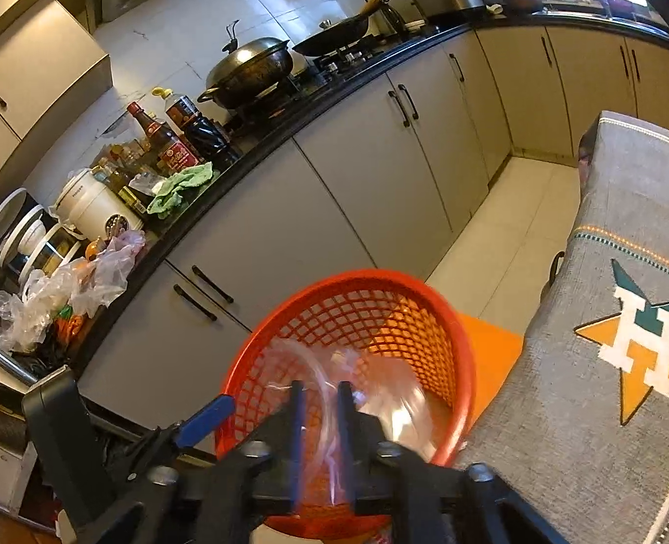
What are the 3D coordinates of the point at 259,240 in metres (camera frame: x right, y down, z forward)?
(-0.170, -0.075, 0.673)

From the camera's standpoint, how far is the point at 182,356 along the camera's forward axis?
2.038 ft

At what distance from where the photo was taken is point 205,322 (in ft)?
2.10

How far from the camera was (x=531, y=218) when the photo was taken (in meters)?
1.08

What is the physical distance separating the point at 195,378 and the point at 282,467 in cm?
70.3

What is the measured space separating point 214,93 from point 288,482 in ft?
3.18

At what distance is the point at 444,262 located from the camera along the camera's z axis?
1163 millimetres

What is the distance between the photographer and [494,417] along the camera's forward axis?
130mm

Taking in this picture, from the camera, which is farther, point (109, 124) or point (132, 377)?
point (109, 124)

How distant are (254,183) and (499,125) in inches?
49.69

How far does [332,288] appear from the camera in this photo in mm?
266

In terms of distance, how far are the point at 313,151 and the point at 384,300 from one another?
1.804 feet

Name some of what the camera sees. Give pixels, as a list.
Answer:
- clear plastic lid [371, 390]
- desk cloth [636, 350]

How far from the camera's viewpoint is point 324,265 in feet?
2.65

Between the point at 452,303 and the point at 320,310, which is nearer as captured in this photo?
the point at 320,310

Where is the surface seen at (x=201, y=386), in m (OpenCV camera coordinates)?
(-0.337, 0.284, 0.670)

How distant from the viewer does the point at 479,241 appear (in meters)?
1.14

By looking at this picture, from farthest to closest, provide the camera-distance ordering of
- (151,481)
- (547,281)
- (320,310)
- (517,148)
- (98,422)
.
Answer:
(517,148)
(547,281)
(98,422)
(320,310)
(151,481)
